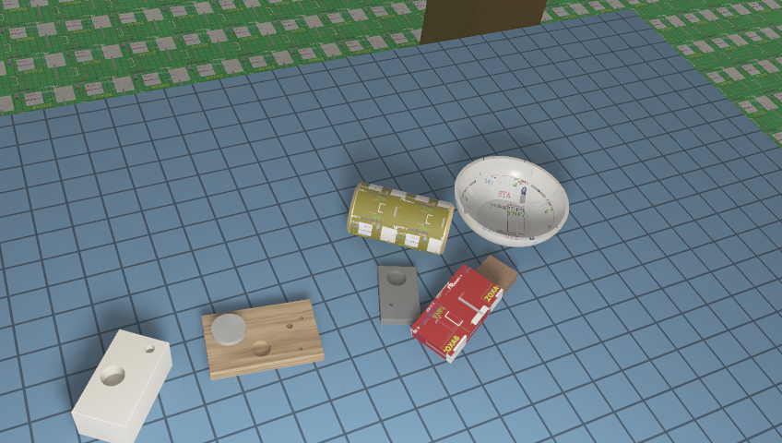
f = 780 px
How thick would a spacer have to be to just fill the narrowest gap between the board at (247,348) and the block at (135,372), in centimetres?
About 3.6 cm.

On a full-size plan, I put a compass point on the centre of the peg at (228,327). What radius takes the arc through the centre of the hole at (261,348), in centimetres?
About 4.2 cm.

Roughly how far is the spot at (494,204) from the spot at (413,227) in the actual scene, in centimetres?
About 15.8 cm.

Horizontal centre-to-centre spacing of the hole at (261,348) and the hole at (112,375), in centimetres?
About 15.0 cm.

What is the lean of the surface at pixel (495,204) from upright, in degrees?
About 89 degrees.

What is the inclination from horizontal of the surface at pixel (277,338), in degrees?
About 0 degrees.

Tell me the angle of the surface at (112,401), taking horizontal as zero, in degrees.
About 0 degrees.

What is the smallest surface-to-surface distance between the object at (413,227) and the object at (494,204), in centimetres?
About 0.6 cm.

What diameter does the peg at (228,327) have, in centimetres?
About 3.7 cm.

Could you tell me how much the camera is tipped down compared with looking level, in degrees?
About 47 degrees.

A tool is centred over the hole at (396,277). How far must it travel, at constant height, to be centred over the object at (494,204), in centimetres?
About 18.3 cm.

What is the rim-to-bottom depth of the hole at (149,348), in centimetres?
About 0.7 cm.

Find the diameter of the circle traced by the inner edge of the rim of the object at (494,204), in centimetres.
About 13.9 cm.

